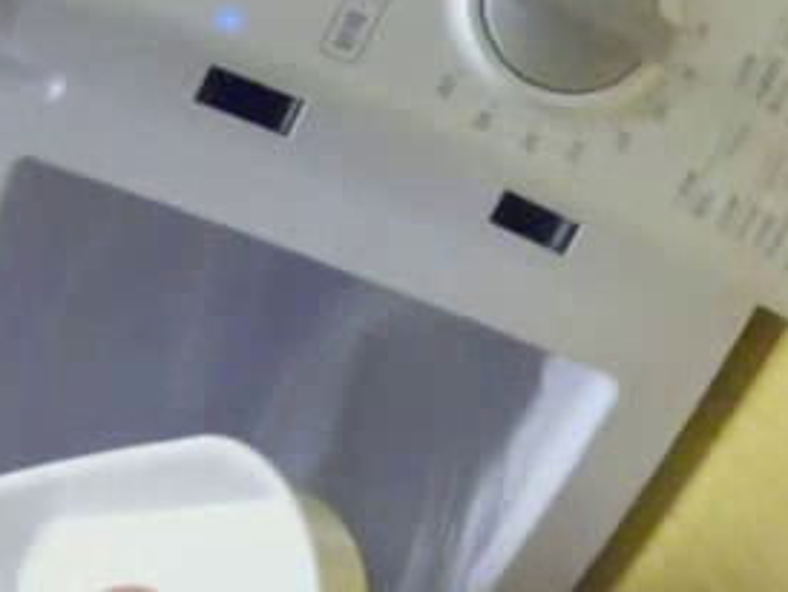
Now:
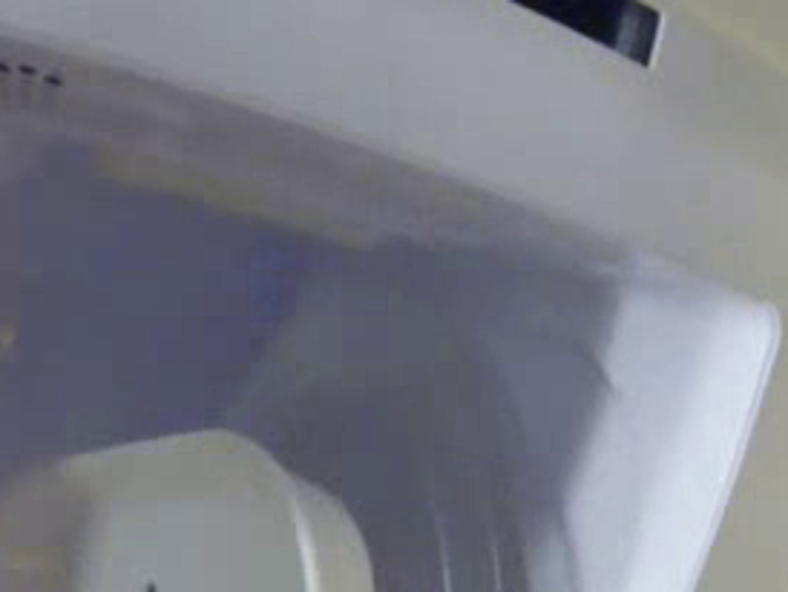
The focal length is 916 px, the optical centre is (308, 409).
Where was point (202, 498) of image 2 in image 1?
[292, 408]
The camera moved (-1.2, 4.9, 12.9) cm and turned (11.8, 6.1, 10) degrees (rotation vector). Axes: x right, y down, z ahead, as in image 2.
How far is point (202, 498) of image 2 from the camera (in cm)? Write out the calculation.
In image 1: (292, 408)
Lens distortion: too large to triangulate
Estimated depth ≈ 18.7 cm
